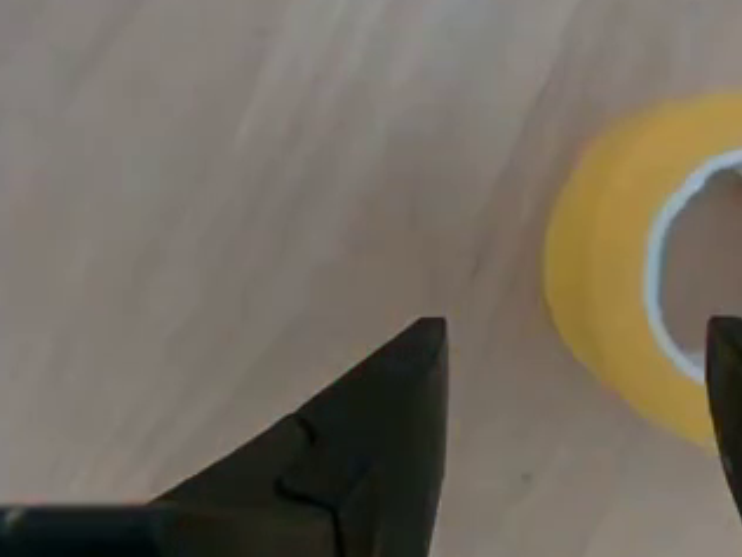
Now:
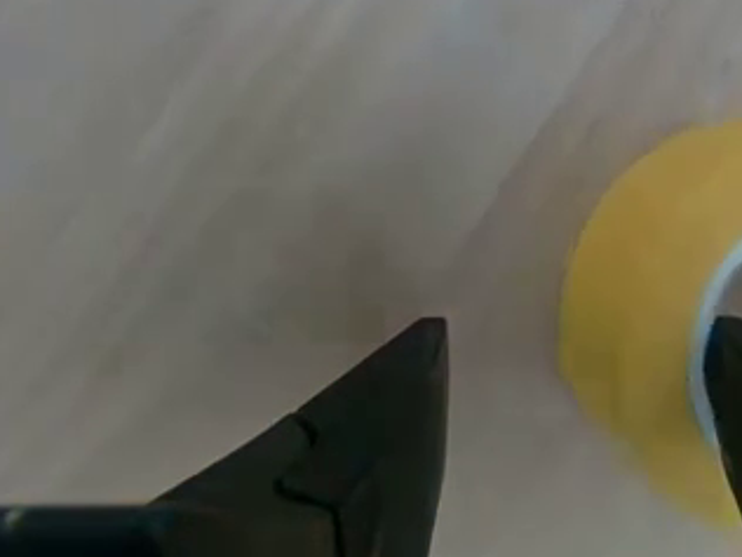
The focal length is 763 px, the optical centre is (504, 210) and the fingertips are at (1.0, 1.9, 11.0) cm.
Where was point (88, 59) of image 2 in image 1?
[175, 89]
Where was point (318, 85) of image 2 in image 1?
[349, 95]
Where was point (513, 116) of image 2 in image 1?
[509, 96]
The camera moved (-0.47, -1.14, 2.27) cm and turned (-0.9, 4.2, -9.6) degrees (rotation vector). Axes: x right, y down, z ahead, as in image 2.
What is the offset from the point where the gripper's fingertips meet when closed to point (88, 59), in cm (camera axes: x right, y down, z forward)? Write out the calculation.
In image 1: (175, 89)
Lens distortion: small
Without the rotation = (175, 89) rotated by (0.9, -4.2, 9.6) degrees = (133, 12)
Shift in y = 12 − 59 = -47 px
Pixels from centre = 12 − 210 = -198 px
Depth = (focal length × move down − pixels from centre × move ahead) ÷ shift = (763 × (-1.14) − (-198) × 2.27) ÷ (-47) = (-869.82 − (-449.46)) ÷ (-47) = -420.36 ÷ (-47) = 8.9 cm
Right of the camera = (x − centre x) × depth ÷ focal length = (88 − 504) × 8.9 ÷ 763 = -4.9 cm
Down from the camera = (y − centre y) × depth ÷ focal length = (59 − 210) × 8.9 ÷ 763 = -1.8 cm
Offset = (right, down, depth) − fingertips = (-4.9, -1.8, 8.9) − (1.0, 1.9, 11.0) = (-5.9, -3.7, -2.1) cm
Between the fingers? no
